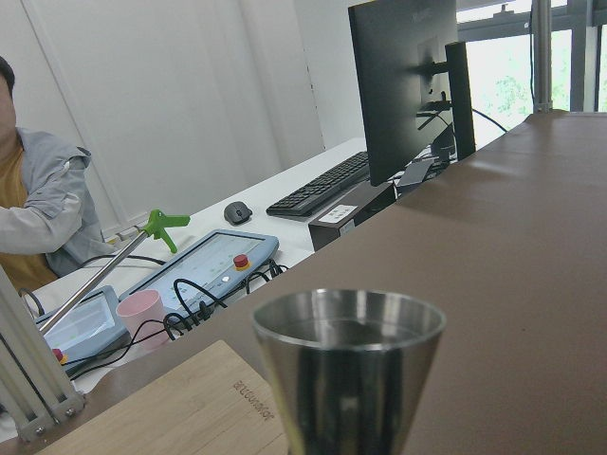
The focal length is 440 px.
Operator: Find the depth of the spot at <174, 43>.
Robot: 2.40 m
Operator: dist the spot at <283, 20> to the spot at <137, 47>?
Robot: 0.79 m
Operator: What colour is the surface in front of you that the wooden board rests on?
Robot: The surface is brown.
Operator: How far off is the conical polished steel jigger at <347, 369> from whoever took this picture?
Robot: 0.09 m
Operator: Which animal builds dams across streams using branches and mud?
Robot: The beaver
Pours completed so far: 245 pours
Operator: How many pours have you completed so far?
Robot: I have completed 245 pours so far.
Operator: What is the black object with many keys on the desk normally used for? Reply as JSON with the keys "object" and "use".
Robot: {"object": "keyboard", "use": "typing text and commands into a computer"}
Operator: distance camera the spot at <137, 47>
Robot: 2.29 m
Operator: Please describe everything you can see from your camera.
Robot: A shiny metal cup with flared sides is close to me on a brown surface, next to a wooden board with lettering on it. Behind them is a white desk with a monitor, a black keyboard, a mouse, a pink cup and two light blue control panels with red buttons. A person in a light jacket is at the left edge, and there are windows at the upper right.
